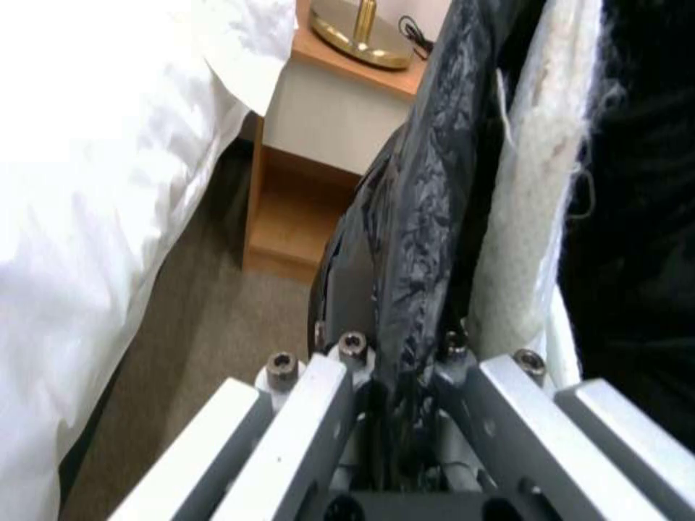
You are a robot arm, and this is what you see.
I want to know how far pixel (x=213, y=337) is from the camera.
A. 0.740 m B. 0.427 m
A
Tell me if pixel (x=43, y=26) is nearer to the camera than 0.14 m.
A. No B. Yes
A
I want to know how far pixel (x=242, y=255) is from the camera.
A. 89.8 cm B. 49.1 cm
A
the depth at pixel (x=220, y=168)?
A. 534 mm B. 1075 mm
B
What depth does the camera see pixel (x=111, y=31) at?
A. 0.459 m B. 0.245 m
B
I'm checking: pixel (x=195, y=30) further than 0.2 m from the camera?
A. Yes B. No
A
